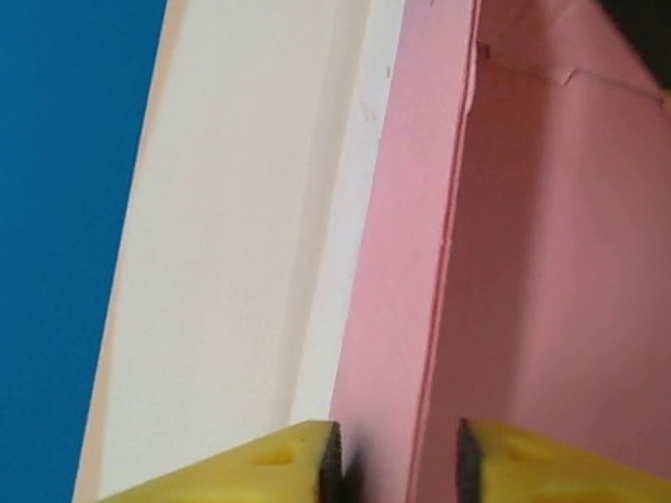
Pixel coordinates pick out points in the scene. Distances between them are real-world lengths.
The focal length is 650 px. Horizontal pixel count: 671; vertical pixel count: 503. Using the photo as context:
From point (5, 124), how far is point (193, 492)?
0.37m

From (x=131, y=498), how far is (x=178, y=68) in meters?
0.37

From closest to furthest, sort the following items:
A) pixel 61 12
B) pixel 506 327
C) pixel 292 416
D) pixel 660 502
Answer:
1. pixel 660 502
2. pixel 506 327
3. pixel 61 12
4. pixel 292 416

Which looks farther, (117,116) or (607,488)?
(117,116)

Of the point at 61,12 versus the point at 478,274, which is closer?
the point at 478,274

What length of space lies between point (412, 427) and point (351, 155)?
1.147ft

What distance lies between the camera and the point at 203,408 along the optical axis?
0.44 meters

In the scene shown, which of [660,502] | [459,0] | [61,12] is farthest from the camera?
[61,12]

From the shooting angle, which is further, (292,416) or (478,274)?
(292,416)

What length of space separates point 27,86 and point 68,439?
0.21 m

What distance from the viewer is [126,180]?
1.341 feet

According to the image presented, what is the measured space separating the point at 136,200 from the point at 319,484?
36.0 cm

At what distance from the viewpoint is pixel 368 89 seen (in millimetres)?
407

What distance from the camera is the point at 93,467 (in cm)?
42.4

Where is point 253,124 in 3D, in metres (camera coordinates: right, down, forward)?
(-0.053, -0.084, 0.428)

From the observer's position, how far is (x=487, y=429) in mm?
86

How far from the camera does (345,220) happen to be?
0.41 meters

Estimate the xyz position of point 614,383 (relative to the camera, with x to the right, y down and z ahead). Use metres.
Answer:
(0.059, 0.028, 0.133)

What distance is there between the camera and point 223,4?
0.41 m

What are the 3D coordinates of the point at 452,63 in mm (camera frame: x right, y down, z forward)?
(16, -26, 87)

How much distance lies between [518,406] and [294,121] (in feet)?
1.09

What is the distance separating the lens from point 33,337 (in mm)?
404

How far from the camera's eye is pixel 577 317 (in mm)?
134
